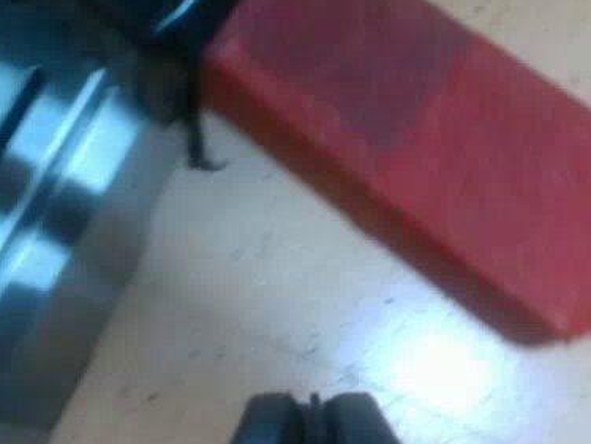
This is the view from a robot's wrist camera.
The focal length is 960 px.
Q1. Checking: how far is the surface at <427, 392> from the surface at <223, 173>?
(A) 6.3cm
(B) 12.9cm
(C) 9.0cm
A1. C

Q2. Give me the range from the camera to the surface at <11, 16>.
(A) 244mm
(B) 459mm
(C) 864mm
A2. A

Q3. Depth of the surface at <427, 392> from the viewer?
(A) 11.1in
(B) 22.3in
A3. A

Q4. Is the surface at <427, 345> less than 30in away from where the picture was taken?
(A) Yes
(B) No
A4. A

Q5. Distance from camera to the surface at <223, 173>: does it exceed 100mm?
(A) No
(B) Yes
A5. B

